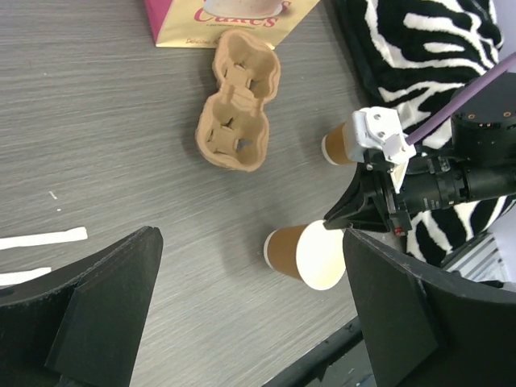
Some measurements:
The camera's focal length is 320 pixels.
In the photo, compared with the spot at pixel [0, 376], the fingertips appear higher.
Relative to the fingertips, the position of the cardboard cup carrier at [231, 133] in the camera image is higher.
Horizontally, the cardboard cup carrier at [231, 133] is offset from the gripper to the left.
